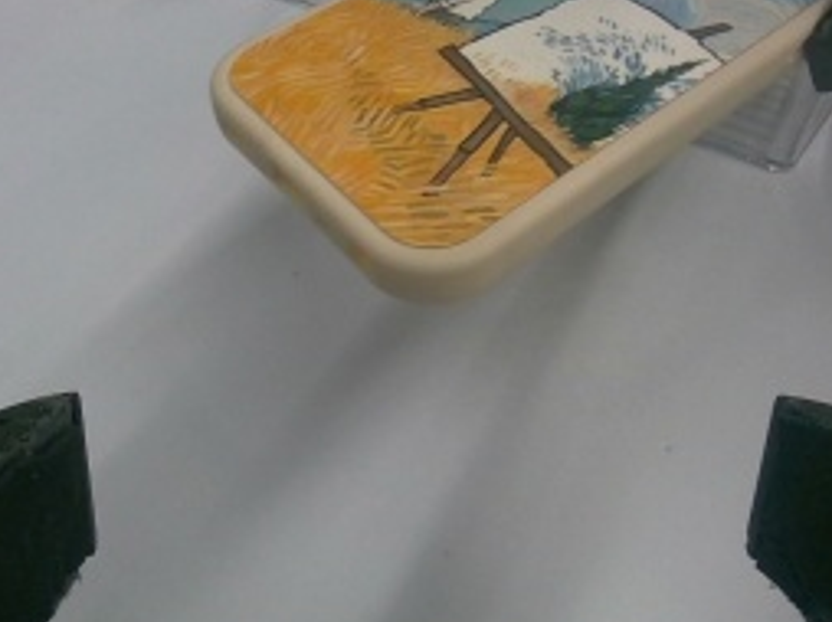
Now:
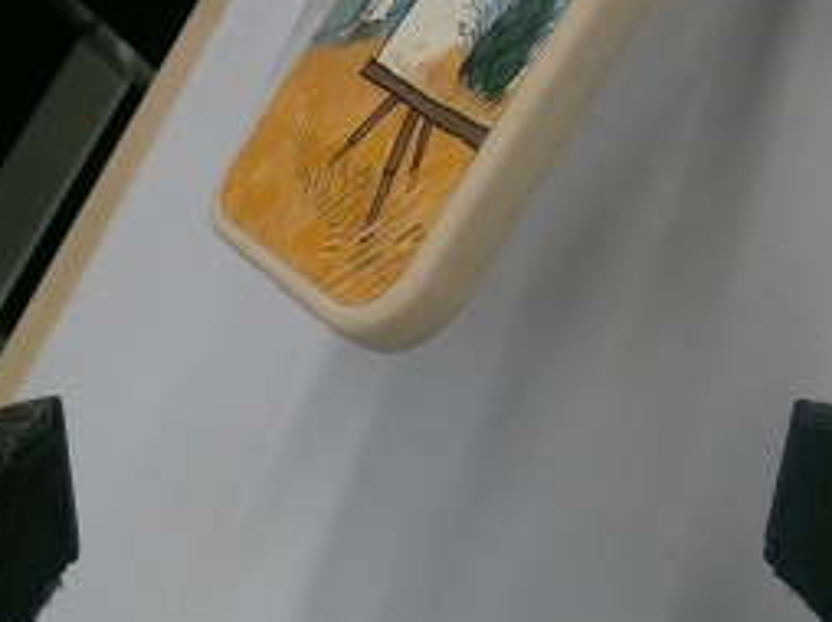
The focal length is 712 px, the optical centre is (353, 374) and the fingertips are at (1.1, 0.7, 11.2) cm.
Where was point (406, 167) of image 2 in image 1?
[484, 155]
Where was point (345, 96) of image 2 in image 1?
[417, 61]
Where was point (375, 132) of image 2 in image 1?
[452, 109]
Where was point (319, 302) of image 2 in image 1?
[359, 226]
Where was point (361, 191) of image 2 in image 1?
[429, 152]
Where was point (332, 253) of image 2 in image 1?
[386, 190]
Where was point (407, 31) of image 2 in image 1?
[497, 45]
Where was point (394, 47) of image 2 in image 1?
[481, 50]
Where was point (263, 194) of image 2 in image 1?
[297, 97]
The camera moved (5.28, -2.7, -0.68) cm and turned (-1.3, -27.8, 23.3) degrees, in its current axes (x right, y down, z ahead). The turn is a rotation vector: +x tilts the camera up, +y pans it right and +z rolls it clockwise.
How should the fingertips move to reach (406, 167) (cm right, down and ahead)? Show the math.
Match in image 1: (484, 155)
Lens distortion: small
Without the rotation = (484, 155) rotated by (1.3, 27.8, -23.3) degrees = (766, -31)
Shift in x = 766 − 406 = 360 px
Pixels from centre = 766 − 353 = 413 px
Depth = (focal length × move right − pixels from centre × move ahead) / shift = (712 × 5.28 − 413 × (-0.68)) / 360 = (3759.36 − (-280.84)) / 360 = 4040.2 / 360 = 11.2 cm
Right of the camera = (x − centre x) × depth / focal length = (406 − 353) × 11.2 / 712 = 0.8 cm
Down from the camera = (y − centre y) × depth / focal length = (167 − 374) × 11.2 / 712 = -3.3 cm
Offset = (right, down, depth) − fingertips = (0.8, -3.3, 11.2) − (1.1, 0.7, 11.2) = (-0.3, -4.0, 0.0) cm
Between the fingers? no
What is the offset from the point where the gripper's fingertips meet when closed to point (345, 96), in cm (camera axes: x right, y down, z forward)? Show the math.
Match in image 1: (417, 61)
Lens distortion: small
Without the rotation = (417, 61) rotated by (1.3, 27.8, -23.3) degrees = (639, -76)
Shift in x = 639 − 345 = 294 px
Pixels from centre = 639 − 353 = 286 px
Depth = (focal length × move right − pixels from centre × move ahead) / shift = (712 × 5.28 − 286 × (-0.68)) / 294 = (3759.36 − (-194.48)) / 294 = 3953.84 / 294 = 13.4 cm
Right of the camera = (x − centre x) × depth / focal length = (345 − 353) × 13.4 / 712 = -0.2 cm
Down from the camera = (y − centre y) × depth / focal length = (96 − 374) × 13.4 / 712 = -5.2 cm
Offset = (right, down, depth) − fingertips = (-0.2, -5.2, 13.4) − (1.1, 0.7, 11.2) = (-1.3, -5.9, 2.2) cm
Between the fingers? no
